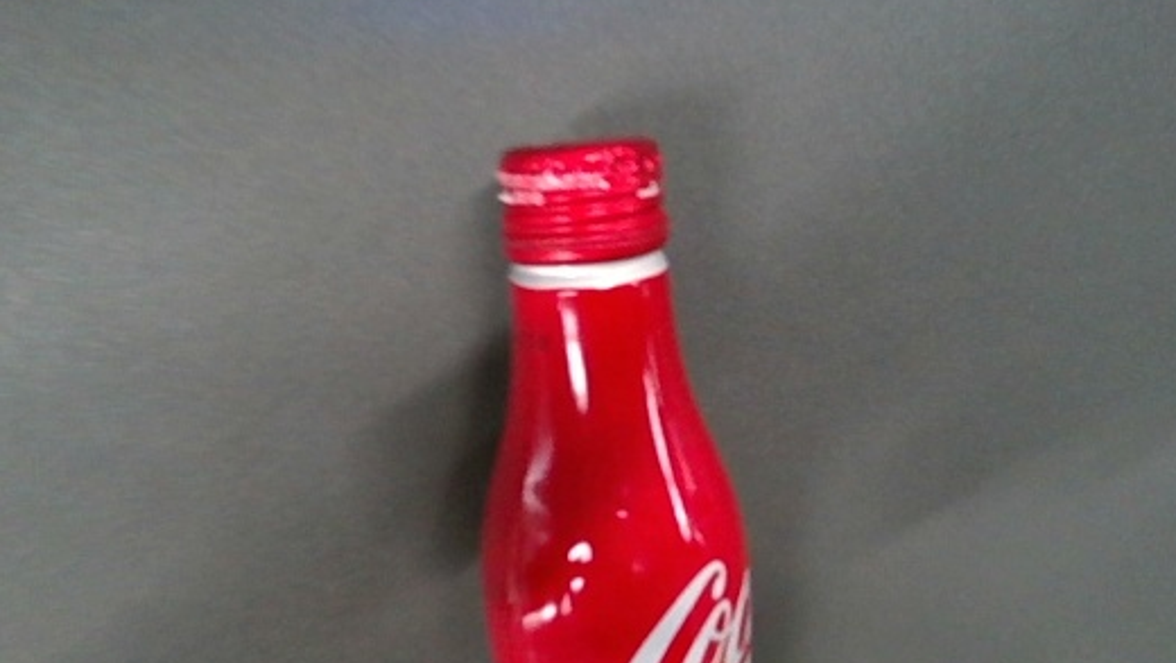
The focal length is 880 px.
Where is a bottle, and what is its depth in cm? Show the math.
Location: (618, 575)
Edge pixels: (481, 559), (742, 535)
Size in pixels = sqrt((742 - 481)^2 + (559 - 535)^2) = 262 px
Physical size ≈ 4.5 cm
Distance from the camera = focal length * physical size / size in pixels = 880 * 4.5 / 262 = 15.1 cm
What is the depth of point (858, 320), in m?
0.175
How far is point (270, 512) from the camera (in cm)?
18.1
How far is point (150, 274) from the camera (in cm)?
16.3
